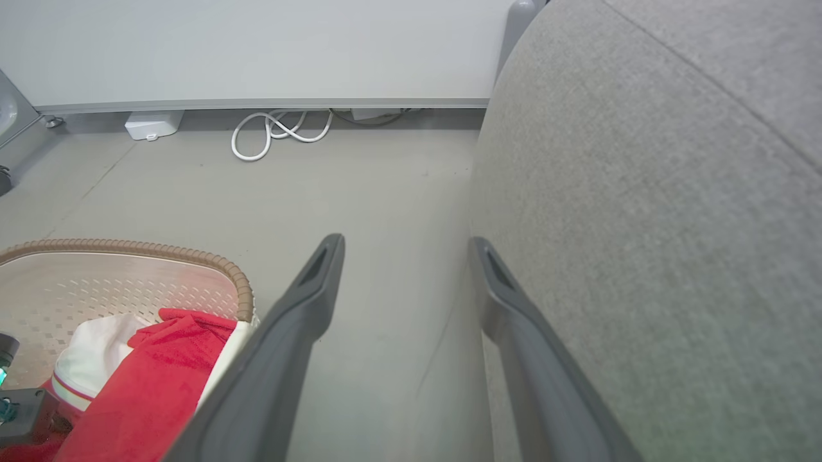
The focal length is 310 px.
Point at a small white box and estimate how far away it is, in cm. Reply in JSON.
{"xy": [152, 124], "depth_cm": 62.8}
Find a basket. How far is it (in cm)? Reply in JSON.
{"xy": [75, 281], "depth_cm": 30.6}
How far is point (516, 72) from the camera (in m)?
0.225
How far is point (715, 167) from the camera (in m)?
0.088
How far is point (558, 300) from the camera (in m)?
0.135
